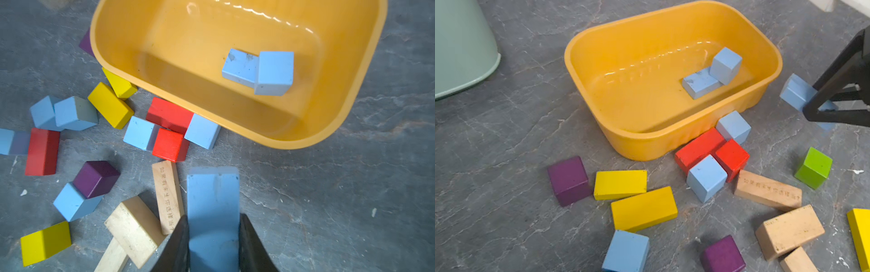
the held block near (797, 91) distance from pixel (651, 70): 8 inches.
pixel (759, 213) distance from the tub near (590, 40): 11 inches.
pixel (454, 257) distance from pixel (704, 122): 10 inches.
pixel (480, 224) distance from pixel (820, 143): 15 inches.
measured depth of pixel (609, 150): 13 inches.
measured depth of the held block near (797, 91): 10 inches.
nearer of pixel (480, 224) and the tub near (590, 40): Pixel (480, 224).
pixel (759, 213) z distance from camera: 12 inches.
